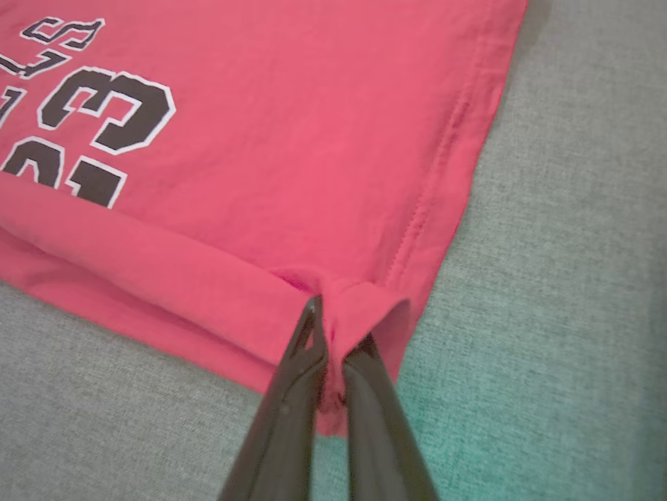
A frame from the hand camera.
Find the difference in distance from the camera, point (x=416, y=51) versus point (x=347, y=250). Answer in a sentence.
My estimate is 1.4 inches.
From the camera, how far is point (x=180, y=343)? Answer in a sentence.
The camera is 5.0 inches from point (x=180, y=343).
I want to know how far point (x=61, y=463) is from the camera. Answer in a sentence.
It's roughly 4.8 inches from the lens.
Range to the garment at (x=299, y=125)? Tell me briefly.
Roughly 6.1 inches.
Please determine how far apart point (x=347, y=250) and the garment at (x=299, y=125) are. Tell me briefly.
About 2.5 inches.
